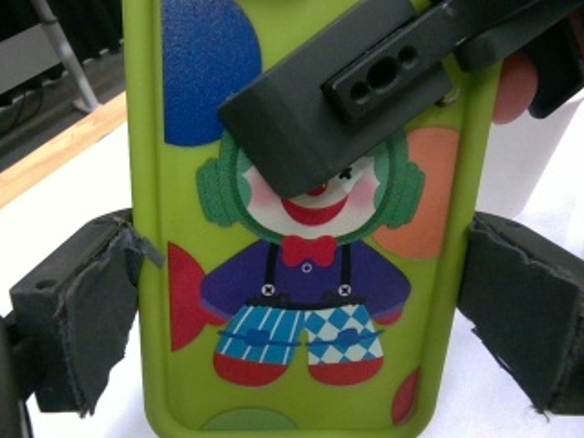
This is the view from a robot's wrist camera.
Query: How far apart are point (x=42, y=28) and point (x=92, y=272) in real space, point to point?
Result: roughly 180.1 cm
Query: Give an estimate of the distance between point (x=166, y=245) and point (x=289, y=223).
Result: 2.7 cm
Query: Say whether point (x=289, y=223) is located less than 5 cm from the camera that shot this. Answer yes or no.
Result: No.
